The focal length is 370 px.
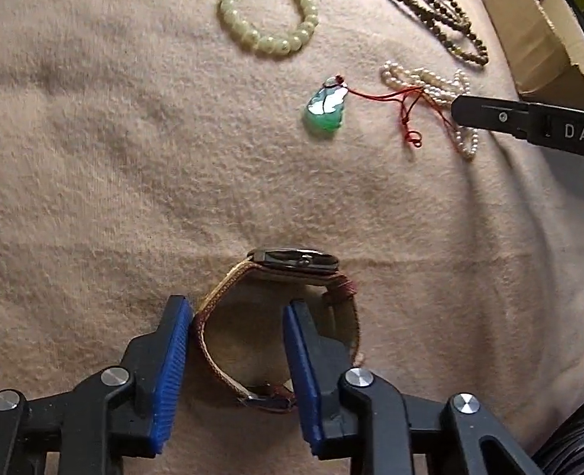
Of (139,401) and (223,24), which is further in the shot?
(223,24)

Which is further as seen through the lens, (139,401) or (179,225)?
(179,225)

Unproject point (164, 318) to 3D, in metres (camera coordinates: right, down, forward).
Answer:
(-0.036, 0.024, 0.100)

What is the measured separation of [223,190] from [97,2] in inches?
4.36

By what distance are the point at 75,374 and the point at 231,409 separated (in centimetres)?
5.5

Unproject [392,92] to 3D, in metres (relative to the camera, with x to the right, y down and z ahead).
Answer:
(0.057, -0.076, 0.182)

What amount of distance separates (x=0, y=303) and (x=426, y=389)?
0.178 m

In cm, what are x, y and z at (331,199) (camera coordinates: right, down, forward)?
(1.6, -1.6, 15.0)

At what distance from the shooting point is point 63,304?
0.102m

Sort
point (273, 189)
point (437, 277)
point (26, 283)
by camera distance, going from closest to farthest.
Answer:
point (26, 283), point (273, 189), point (437, 277)

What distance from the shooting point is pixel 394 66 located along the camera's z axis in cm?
18.7

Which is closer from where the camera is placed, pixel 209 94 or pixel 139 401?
pixel 139 401

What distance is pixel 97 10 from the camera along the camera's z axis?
0.125 metres

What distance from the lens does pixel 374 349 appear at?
0.145 meters

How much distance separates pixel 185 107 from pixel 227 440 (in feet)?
0.418

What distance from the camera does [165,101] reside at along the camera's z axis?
0.130 meters

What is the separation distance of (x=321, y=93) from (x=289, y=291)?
8.9 cm

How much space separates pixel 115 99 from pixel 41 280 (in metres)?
0.074

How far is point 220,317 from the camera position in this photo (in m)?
0.123

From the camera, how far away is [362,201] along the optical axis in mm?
157

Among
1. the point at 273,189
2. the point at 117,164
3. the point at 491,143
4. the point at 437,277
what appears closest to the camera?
the point at 117,164

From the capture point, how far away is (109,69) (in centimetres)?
12.3

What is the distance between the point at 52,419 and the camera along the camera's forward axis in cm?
6.2
